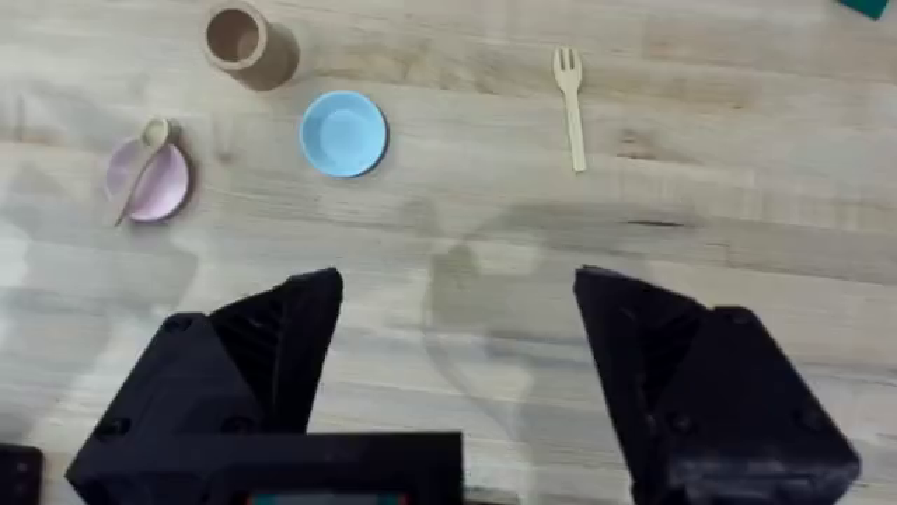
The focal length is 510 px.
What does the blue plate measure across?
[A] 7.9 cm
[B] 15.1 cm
A
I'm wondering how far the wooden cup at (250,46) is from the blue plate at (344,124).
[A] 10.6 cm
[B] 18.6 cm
A
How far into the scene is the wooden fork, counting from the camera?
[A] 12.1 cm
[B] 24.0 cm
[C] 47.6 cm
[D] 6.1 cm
C
